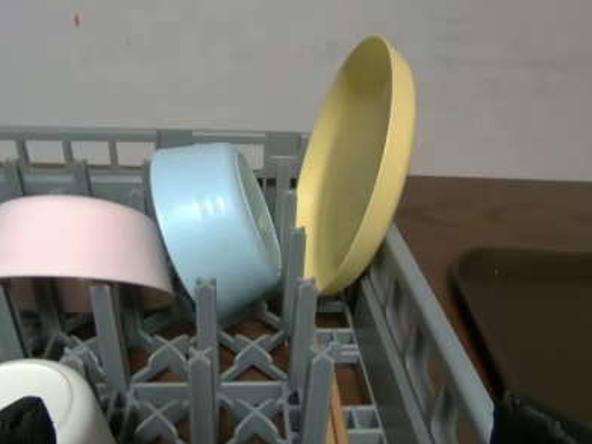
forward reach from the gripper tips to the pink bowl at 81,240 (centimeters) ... 15
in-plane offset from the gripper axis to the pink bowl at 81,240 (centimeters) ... left 9 and down 4
